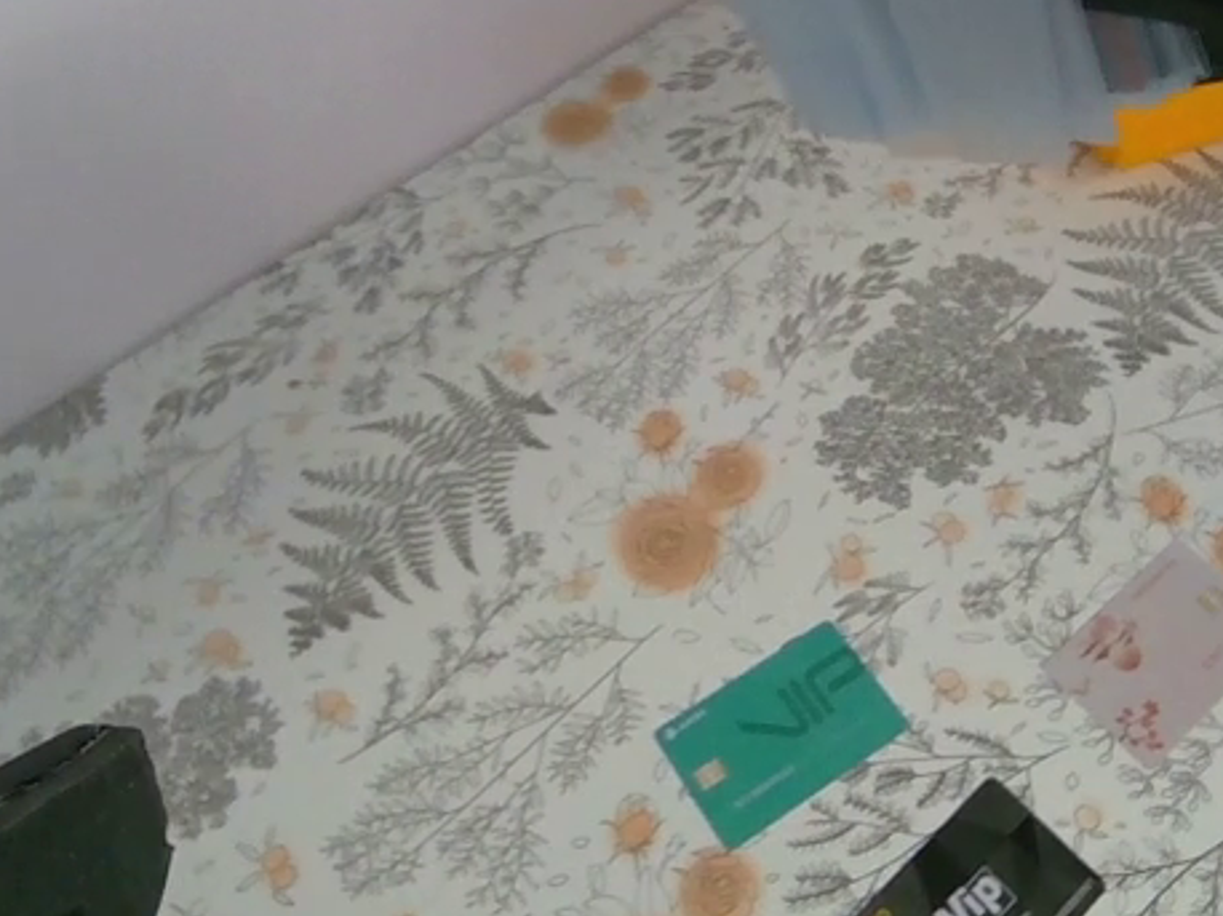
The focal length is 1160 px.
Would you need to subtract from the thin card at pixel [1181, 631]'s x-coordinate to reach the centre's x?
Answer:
yes
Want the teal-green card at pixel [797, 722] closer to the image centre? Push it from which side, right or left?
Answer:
right
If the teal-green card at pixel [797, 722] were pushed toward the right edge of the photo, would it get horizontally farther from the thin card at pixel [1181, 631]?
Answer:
no
